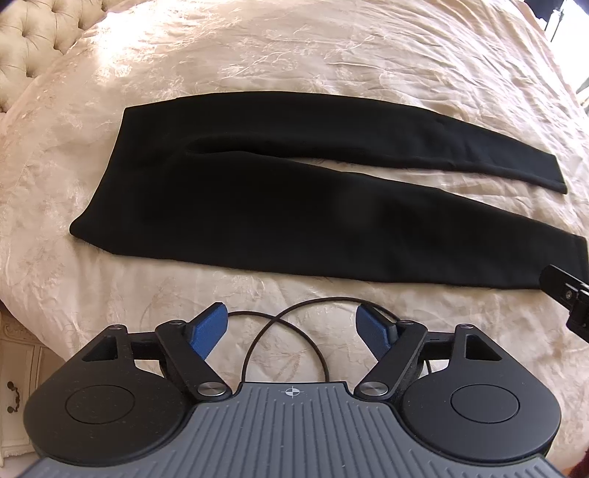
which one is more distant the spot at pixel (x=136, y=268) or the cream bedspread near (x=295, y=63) cream bedspread near (x=295, y=63)
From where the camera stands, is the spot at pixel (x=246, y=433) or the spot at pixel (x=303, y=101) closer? spot at pixel (x=246, y=433)
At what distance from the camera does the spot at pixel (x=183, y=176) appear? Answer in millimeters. 333
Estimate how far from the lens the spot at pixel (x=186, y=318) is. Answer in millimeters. 274
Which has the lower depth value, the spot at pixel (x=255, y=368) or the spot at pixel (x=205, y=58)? spot at pixel (x=255, y=368)
